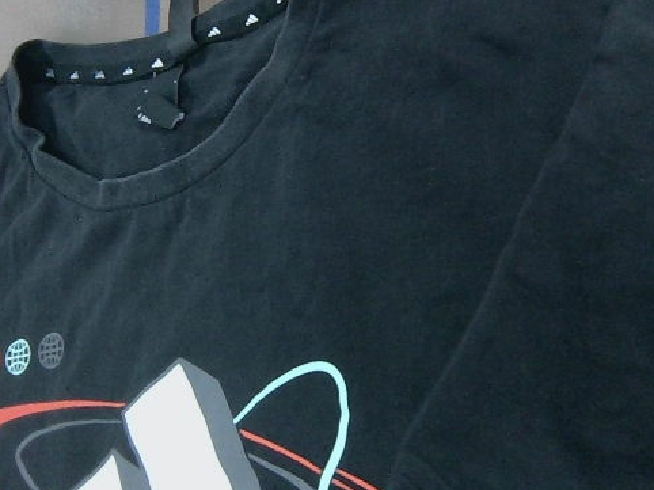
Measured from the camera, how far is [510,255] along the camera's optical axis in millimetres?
222

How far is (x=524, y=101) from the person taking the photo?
23.6 centimetres

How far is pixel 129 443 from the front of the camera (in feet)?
0.934

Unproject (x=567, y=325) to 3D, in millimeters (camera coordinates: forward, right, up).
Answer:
(206, 79, -26)

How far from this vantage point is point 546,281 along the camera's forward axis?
21.2 centimetres

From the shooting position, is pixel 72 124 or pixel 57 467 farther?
pixel 72 124

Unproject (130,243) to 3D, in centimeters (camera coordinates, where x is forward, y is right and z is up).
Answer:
(30.5, -9.5, 0.1)

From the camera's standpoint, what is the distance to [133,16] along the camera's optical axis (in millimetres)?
342

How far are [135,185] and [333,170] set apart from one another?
105mm

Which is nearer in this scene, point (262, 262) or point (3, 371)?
point (262, 262)

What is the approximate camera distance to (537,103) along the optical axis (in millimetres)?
233

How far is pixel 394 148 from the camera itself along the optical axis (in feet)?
0.840

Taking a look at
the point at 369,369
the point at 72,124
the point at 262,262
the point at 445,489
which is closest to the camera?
the point at 445,489

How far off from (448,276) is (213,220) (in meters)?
0.112

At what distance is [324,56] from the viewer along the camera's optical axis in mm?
279

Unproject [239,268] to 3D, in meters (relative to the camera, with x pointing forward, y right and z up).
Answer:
(0.277, -0.038, -0.010)

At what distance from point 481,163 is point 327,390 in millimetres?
106

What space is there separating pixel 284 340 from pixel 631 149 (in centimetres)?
14.9

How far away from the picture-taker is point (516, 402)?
20.9 cm

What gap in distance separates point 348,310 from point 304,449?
56 mm

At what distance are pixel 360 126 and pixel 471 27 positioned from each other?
0.199ft

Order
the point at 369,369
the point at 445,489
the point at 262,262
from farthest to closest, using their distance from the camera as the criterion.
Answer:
the point at 262,262, the point at 369,369, the point at 445,489
